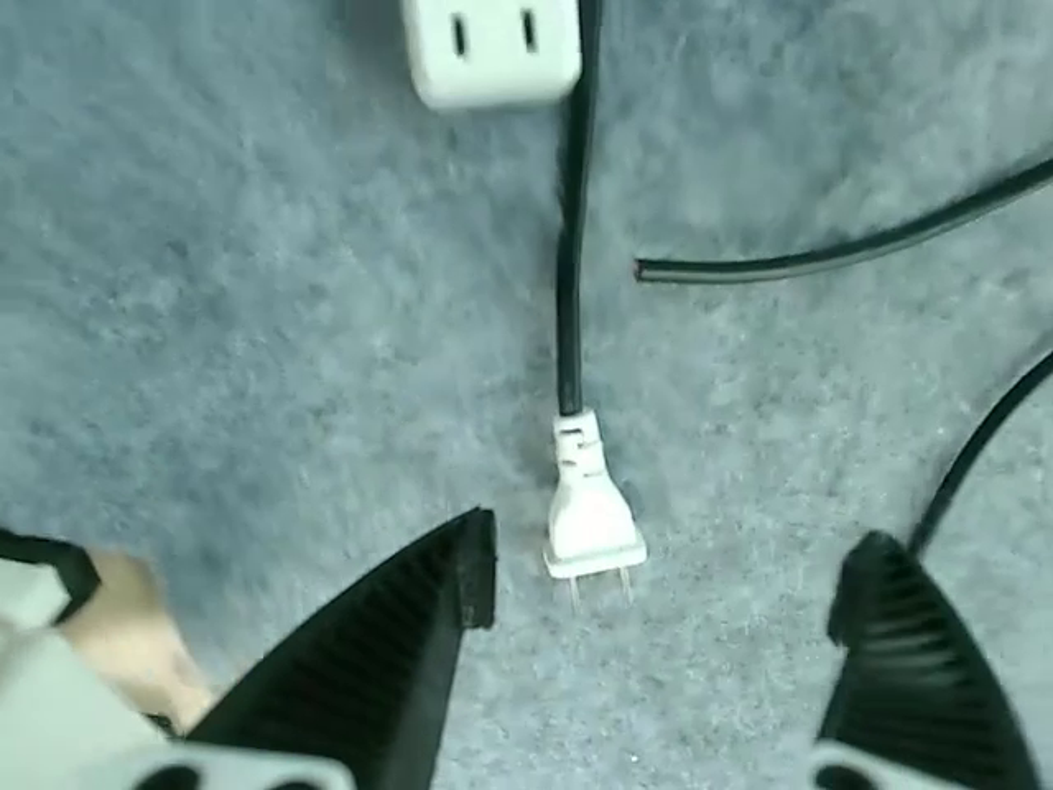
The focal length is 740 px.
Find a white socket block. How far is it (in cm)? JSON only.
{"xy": [481, 53], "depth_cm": 12.2}
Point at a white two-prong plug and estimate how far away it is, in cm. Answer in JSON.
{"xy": [594, 535], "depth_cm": 17.4}
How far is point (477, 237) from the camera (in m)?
0.15
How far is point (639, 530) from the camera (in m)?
0.18
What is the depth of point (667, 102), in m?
0.15
